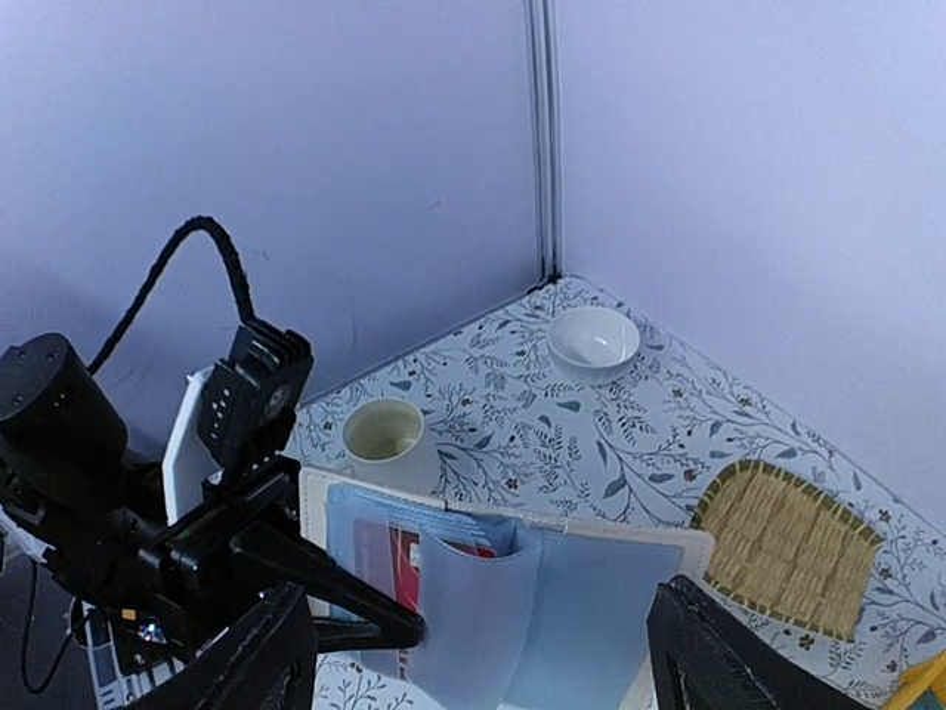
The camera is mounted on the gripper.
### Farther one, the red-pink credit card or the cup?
The cup.

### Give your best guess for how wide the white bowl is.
11.5 centimeters.

